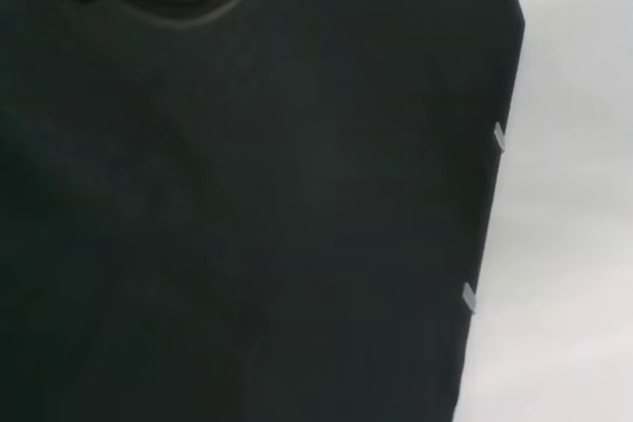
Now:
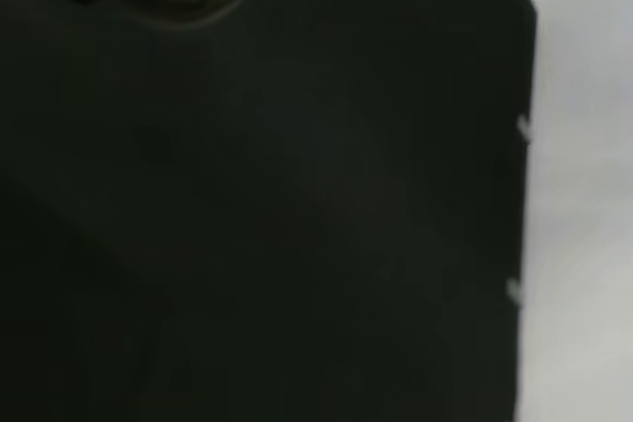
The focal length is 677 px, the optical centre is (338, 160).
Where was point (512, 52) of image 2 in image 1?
[496, 58]
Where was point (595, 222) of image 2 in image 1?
[557, 235]
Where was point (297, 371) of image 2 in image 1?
[249, 345]
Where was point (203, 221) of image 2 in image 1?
[173, 178]
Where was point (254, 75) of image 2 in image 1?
[244, 36]
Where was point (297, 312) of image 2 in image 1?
[256, 285]
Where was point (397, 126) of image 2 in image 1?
[378, 113]
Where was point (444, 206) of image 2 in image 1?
[413, 200]
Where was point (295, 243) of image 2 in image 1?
[263, 215]
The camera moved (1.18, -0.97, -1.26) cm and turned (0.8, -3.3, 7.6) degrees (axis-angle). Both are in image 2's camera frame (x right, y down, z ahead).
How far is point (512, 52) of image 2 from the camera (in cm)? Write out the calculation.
Match in image 1: (496, 58)
Lens distortion: small
Without the rotation = (496, 58) rotated by (-0.8, 3.3, -7.6) degrees = (523, 43)
Disparity in x = 523 - 512 = 11 px
Pixels from centre = 523 - 338 = 185 px
Depth = (focal length * move right - pixels from centre * move ahead) / disparity = (677 * 1.18 - 185 * (-1.26)) / 11 = (798.86 - (-233.1)) / 11 = 1031.96 / 11 = 93.8 cm
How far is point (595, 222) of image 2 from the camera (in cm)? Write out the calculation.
Match in image 1: (557, 235)
Lens distortion: small
Without the rotation = (557, 235) rotated by (-0.8, 3.3, -7.6) degrees = (610, 213)
Disparity in x = 610 - 595 = 15 px
Pixels from centre = 610 - 338 = 272 px
Depth = (focal length * move right - pixels from centre * move ahead) / disparity = (677 * 1.18 - 272 * (-1.26)) / 15 = (798.86 - (-342.72)) / 15 = 1141.58 / 15 = 76.1 cm
